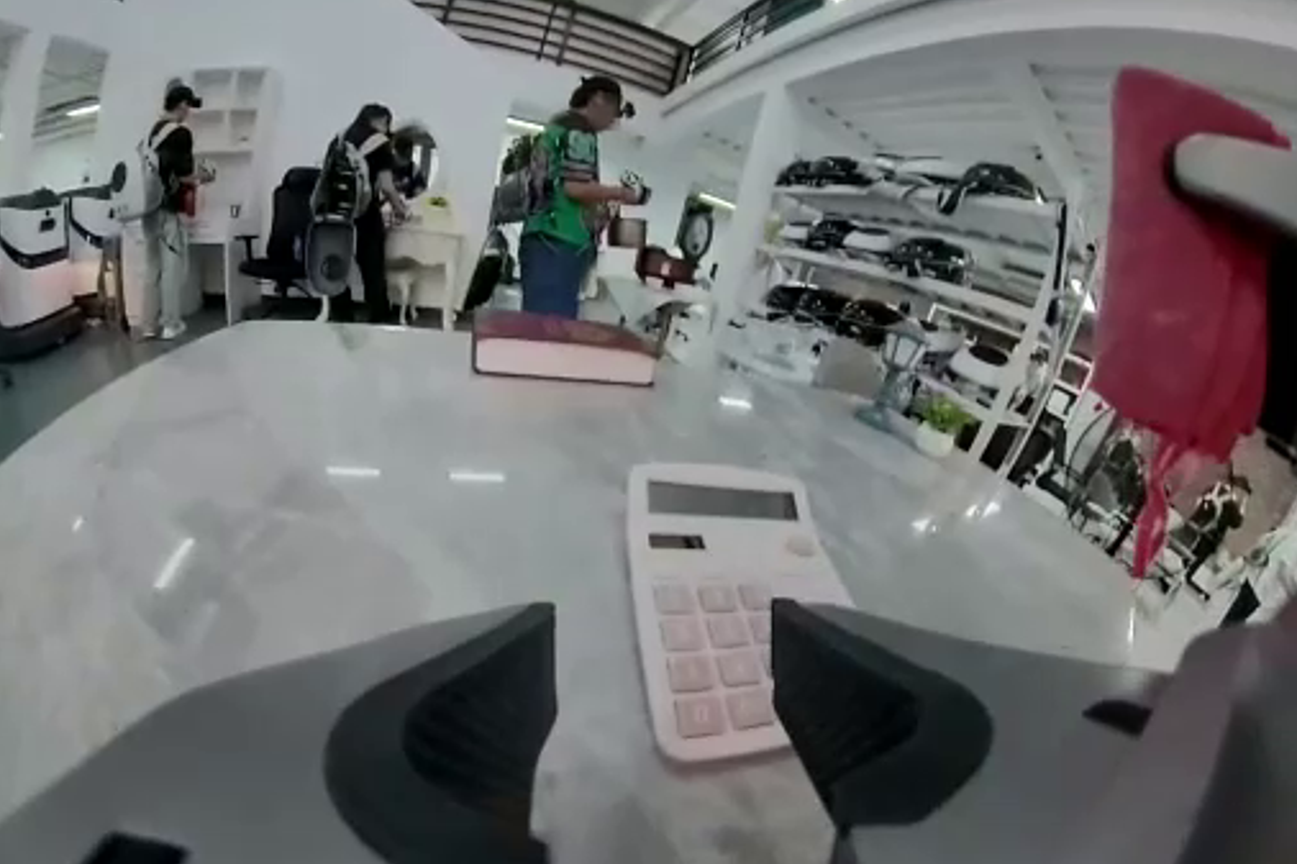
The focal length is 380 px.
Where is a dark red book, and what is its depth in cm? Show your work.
Pixel: (567, 349)
Edge pixels: (472, 341), (656, 355)
Apparent span = √((656 - 472)² + (355 - 341)²) = 185 px
Real span ≈ 21.4 cm
Depth = focal length · real span / apparent span = 380 · 21.4 / 185 = 44.0 cm
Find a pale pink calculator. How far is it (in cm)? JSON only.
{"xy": [726, 601], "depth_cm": 17.0}
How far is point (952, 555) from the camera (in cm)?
28.3
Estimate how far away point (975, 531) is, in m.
0.33
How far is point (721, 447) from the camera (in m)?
0.38
